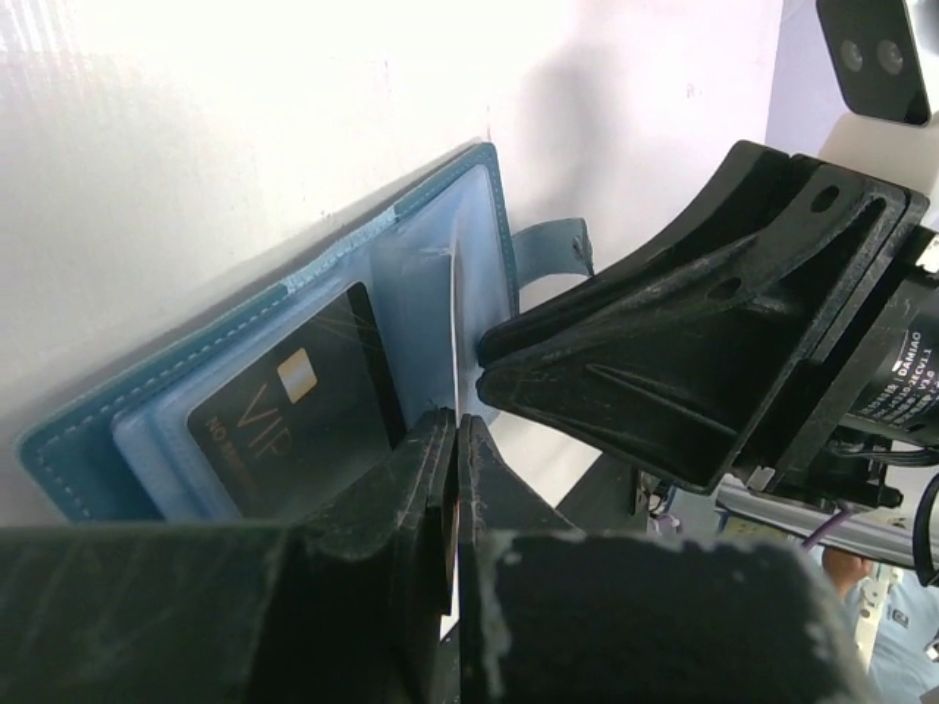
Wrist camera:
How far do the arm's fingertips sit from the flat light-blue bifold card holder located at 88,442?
Approximately 8.0 centimeters.
